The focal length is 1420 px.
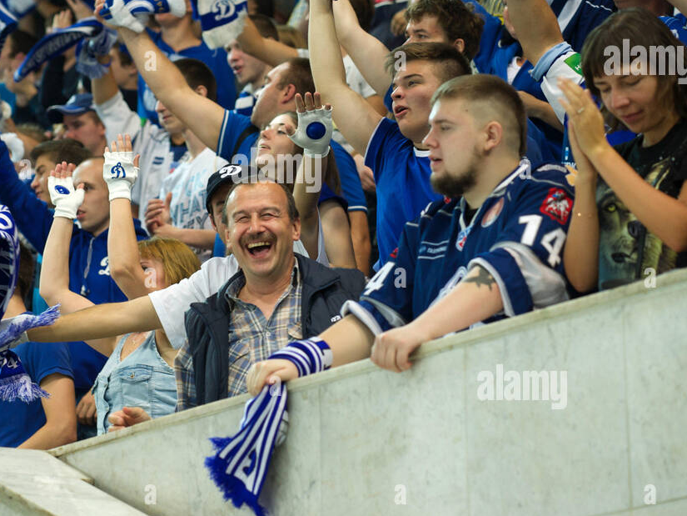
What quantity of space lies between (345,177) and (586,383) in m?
2.47

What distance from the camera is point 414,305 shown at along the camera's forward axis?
4.17 m

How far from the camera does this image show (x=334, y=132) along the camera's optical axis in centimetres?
621

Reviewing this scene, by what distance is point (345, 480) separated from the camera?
13.0ft

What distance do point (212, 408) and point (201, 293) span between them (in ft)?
2.98

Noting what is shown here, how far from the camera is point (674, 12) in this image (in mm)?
5380

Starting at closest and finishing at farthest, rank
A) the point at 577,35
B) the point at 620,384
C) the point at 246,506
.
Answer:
the point at 620,384, the point at 246,506, the point at 577,35

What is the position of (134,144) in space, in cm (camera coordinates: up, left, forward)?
(63, 117, 790)

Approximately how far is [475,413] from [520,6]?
1.90m

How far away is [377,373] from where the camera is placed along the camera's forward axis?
384cm

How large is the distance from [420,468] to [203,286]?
1.58 metres

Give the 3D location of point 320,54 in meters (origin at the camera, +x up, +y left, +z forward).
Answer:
(0.79, 0.09, 5.54)

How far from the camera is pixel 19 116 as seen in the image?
34.3ft

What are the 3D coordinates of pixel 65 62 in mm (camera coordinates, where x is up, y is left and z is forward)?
(1371, 1957, 9886)

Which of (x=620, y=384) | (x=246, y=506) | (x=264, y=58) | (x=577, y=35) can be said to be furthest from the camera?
(x=264, y=58)

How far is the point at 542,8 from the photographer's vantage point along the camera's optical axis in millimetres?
4996

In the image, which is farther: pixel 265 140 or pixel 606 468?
pixel 265 140

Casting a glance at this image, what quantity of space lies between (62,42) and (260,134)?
242 cm

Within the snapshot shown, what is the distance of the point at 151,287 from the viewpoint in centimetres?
549

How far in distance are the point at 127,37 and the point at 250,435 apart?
121 inches

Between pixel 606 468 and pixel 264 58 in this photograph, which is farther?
pixel 264 58

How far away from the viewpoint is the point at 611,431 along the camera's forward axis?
333 centimetres

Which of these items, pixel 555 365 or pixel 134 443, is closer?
pixel 555 365
